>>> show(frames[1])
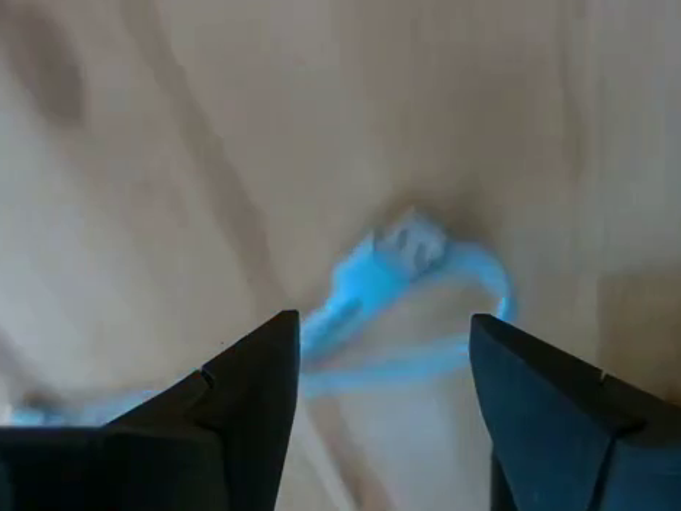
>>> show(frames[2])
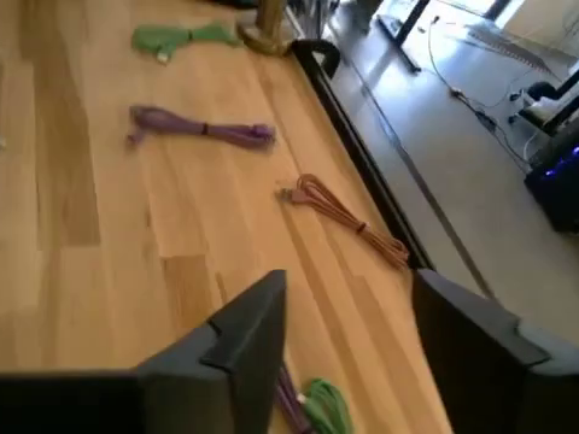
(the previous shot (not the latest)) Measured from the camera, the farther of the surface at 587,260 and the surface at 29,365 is the surface at 29,365.
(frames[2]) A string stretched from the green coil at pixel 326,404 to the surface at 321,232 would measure 18.6 cm.
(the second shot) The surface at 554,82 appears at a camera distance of 382.2 cm.
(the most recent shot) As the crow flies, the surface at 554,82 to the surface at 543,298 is 291.5 cm.
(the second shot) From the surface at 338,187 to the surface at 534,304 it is 196.3 cm.
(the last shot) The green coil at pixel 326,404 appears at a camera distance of 31.7 cm.
